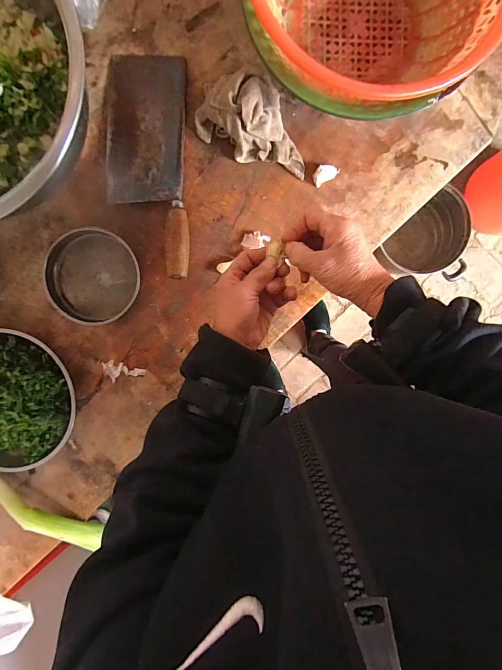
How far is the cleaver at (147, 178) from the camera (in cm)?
43.9
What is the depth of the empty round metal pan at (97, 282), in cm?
45.7
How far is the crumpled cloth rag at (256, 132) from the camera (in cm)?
42.2
